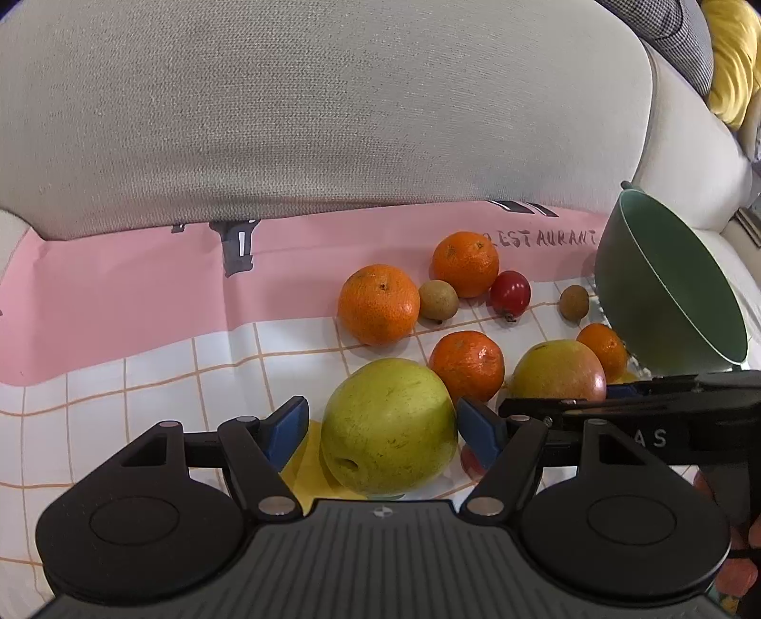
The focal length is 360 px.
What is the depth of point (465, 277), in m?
0.230
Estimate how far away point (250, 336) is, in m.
0.187
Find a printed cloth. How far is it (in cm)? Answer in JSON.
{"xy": [118, 295], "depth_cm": 19.0}
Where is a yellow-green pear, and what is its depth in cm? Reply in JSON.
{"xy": [388, 426], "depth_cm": 12.2}
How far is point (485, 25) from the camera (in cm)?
22.7
